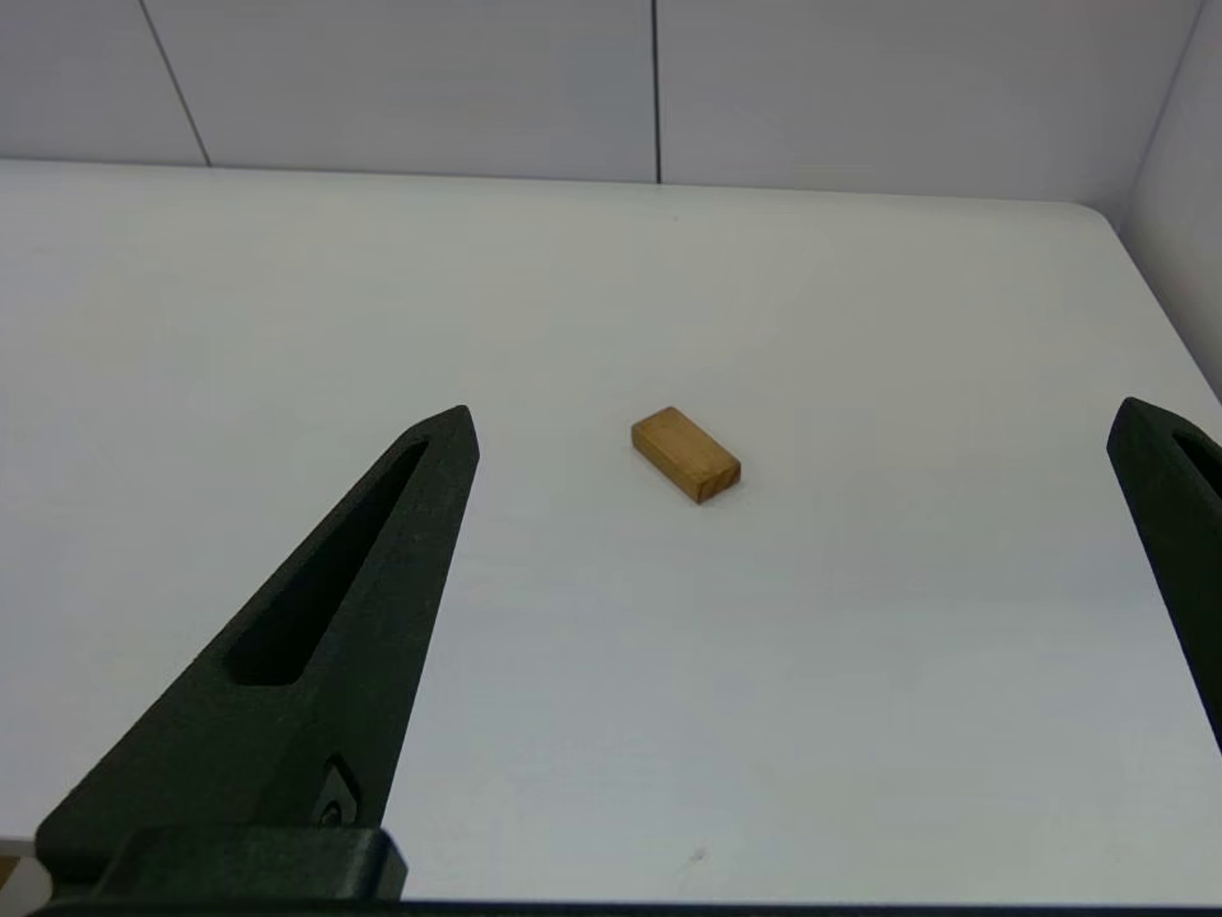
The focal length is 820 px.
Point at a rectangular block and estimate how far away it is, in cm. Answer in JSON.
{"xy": [685, 455], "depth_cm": 42.4}
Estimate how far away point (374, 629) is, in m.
0.088
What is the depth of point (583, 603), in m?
0.376
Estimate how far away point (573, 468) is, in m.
0.445
